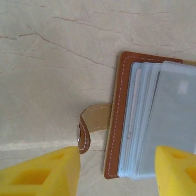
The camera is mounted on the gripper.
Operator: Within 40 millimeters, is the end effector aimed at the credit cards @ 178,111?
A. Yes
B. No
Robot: B
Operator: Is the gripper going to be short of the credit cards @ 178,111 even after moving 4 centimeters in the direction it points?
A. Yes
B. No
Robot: A
